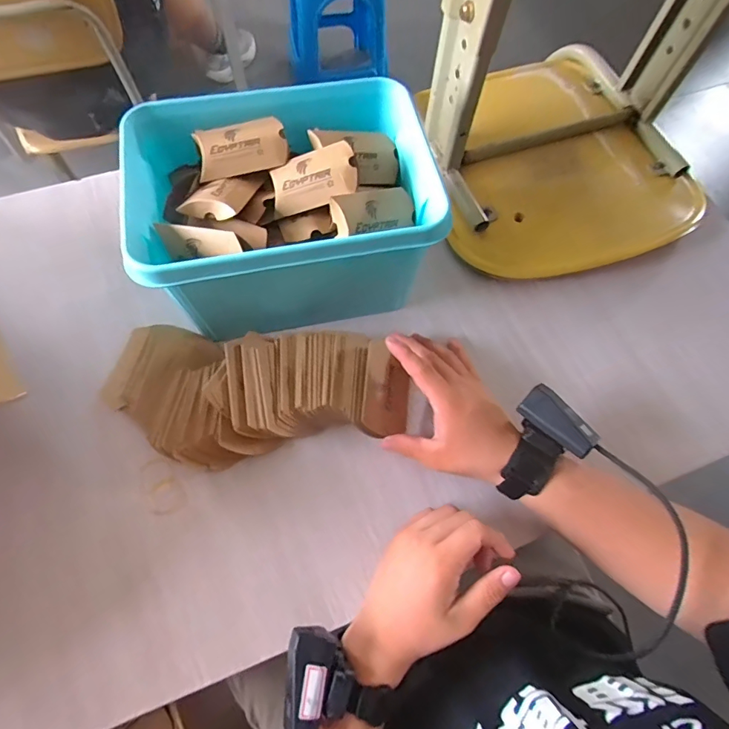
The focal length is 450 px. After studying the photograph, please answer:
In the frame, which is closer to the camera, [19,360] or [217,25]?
[19,360]

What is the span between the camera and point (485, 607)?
0.344 meters

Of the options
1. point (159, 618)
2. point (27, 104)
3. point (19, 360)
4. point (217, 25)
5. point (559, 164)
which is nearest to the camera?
point (159, 618)

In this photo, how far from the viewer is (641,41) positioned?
0.583 metres

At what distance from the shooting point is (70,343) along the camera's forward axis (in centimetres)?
49.2

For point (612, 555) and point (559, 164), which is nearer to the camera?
point (612, 555)

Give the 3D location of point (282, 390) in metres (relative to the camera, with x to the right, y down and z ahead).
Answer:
(-0.080, 0.025, 0.434)

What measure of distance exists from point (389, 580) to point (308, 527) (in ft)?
0.328

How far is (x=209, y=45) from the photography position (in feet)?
5.318

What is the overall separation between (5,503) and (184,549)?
0.183 m

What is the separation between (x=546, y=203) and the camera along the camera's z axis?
56.8cm

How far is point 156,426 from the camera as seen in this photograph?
0.429 meters

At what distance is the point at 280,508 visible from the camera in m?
0.429

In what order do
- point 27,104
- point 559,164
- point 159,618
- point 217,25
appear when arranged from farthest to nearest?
point 217,25 > point 27,104 > point 559,164 > point 159,618

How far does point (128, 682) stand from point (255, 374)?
0.919 feet

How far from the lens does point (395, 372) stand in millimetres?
458

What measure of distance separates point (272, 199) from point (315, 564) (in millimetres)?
343

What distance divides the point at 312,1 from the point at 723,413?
5.345 ft

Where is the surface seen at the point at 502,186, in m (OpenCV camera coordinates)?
(0.174, -0.224, 0.565)

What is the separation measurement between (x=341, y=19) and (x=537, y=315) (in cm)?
177.8

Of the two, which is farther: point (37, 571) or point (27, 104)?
point (27, 104)

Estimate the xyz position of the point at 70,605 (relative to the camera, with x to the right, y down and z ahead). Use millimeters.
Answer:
(-266, 218, 405)

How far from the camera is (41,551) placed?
1.375 feet
